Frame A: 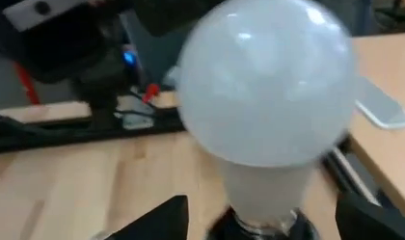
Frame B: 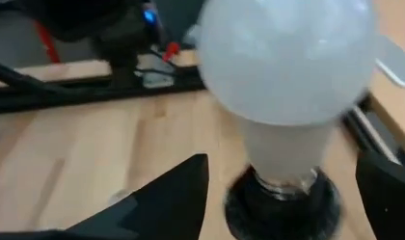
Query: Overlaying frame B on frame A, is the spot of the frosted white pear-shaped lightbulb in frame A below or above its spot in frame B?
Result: below
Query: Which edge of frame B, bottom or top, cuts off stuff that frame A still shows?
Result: top
